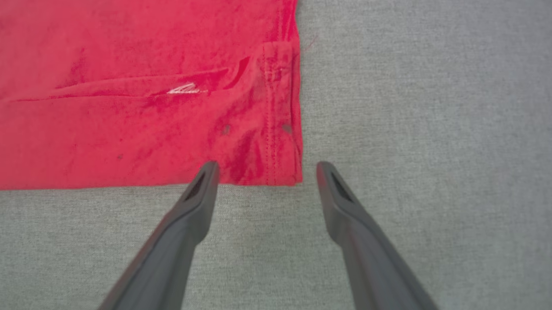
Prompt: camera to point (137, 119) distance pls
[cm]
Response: About 16.4 centimetres

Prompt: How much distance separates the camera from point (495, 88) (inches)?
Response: About 7.0 inches

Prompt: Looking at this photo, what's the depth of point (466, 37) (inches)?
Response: About 7.3 inches

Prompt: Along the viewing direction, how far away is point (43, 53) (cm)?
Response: About 17.6 centimetres

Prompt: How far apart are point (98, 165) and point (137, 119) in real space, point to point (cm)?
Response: About 4.0 centimetres

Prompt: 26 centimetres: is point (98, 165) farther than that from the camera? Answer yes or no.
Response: No

